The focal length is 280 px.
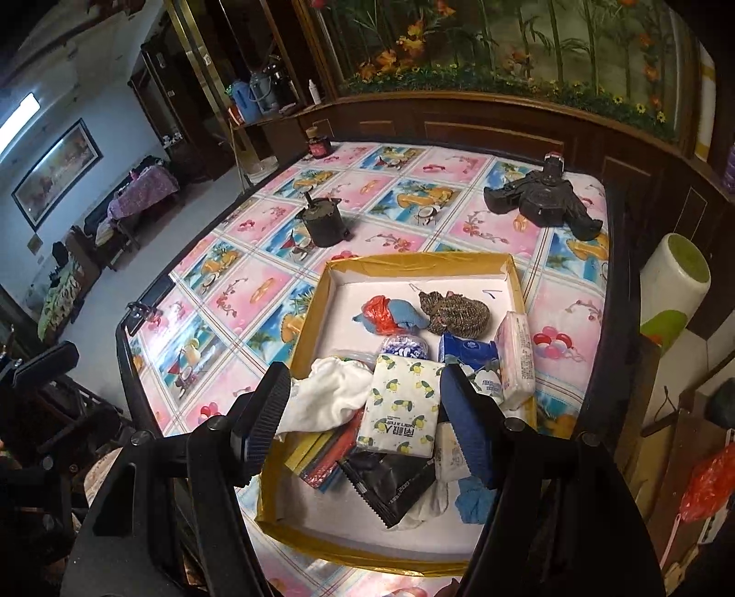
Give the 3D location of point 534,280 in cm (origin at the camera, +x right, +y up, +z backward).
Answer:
(21.0, 2.4, -30.4)

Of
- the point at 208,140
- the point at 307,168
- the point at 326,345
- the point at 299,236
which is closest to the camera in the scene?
the point at 326,345

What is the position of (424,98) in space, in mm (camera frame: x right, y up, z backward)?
(278, 930, -1044)

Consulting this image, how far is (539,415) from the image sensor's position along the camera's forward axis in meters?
0.212

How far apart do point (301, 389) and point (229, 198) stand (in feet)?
10.057

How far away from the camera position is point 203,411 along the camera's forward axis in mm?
312

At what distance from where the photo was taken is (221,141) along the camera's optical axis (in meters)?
3.210

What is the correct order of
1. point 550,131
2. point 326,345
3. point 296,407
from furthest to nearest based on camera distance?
point 550,131
point 326,345
point 296,407

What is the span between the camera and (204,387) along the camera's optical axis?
13.18 inches

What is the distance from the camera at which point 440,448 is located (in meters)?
0.178

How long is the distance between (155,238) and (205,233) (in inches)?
126.84

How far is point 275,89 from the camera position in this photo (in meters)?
1.423

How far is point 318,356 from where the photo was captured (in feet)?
1.047

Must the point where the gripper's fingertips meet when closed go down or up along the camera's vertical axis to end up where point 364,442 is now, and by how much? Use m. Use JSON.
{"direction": "down", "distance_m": 0.062}

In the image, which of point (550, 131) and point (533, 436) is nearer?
point (533, 436)

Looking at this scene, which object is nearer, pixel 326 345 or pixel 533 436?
pixel 533 436

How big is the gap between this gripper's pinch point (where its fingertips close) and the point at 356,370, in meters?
0.100

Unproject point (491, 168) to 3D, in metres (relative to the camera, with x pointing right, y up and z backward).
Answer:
(0.251, 0.260, -0.474)

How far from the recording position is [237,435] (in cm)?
7.0

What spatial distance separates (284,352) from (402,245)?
0.219 m

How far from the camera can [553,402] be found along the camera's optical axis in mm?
214

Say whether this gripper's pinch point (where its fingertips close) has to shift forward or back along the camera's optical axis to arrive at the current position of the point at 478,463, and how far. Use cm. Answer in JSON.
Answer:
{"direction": "back", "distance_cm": 6.1}

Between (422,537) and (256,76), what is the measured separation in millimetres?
2200

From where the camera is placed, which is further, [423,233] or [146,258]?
[146,258]

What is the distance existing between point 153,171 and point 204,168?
2.623ft

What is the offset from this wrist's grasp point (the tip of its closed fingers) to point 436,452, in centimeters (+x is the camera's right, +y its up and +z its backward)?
(5.2, -7.5, -5.2)

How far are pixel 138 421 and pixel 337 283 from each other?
0.400m
